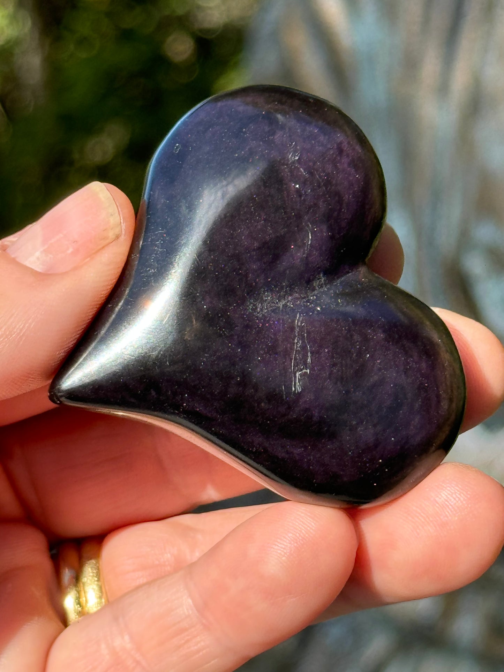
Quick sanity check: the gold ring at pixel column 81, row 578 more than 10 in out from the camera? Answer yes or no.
no
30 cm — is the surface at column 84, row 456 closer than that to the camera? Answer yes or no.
yes
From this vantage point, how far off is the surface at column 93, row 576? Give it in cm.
Somewhere near 16.8 cm.
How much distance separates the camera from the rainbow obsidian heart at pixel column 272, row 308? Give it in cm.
About 13.9 cm.
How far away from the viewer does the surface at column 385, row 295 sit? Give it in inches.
Around 5.6 in.
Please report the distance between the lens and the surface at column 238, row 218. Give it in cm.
About 13.9 cm from the camera.
